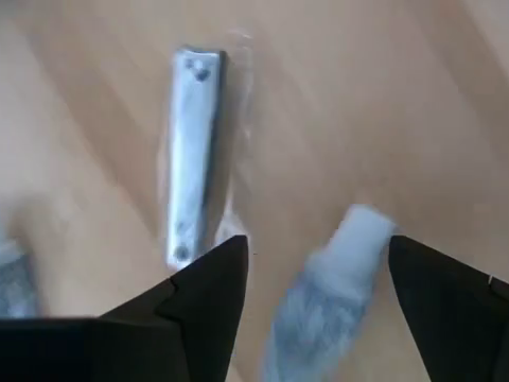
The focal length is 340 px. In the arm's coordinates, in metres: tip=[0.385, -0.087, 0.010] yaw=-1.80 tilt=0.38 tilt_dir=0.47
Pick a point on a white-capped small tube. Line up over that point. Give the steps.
White-capped small tube: pixel (333, 278)
Spot straight below the gripper: (327, 246)
Error right in the picture: about 0.002 m
Error up in the picture: about -0.010 m
Picture right, in the arm's axes = (cos(yaw), sin(yaw)) = (cos(-1.80), sin(-1.80)) = (-0.227, -0.974)
Picture up, in the arm's axes = (-sin(yaw), cos(yaw)) = (0.974, -0.227)
Move = error right * picture right + error up * picture up = 0.002 * (-0.227, -0.974) + (-0.010) * (0.974, -0.227) = (-0.010, 0.000) m
Goal = tip + move = (0.385, -0.087) + (-0.010, 0.000) = (0.375, -0.087) m
Distance to move = sqrt((-0.010)^2 + 0.000^2) = 0.010 m
Lined up before the move (within 0.02 m)? 0.010 < 0.02, so yes
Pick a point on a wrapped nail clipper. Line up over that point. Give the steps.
Wrapped nail clipper: pixel (192, 155)
Spot straight below the gripper: (327, 246)
Error right in the picture: about -0.047 m
Error up in the picture: about 0.032 m
Picture right, in the arm's axes = (cos(yaw), sin(yaw)) = (cos(-1.80), sin(-1.80)) = (-0.227, -0.974)
Picture up, in the arm's axes = (-sin(yaw), cos(yaw)) = (0.974, -0.227)
Move = error right * picture right + error up * picture up = -0.047 * (-0.227, -0.974) + 0.032 * (0.974, -0.227) = (0.042, 0.039) m
Goal = tip + move = (0.385, -0.087) + (0.042, 0.039) = (0.427, -0.048) m
Distance to move = sqrt(0.042^2 + 0.039^2) = 0.057 m
Lined up before the move (within 0.02 m)? 0.057 >= 0.02, so no
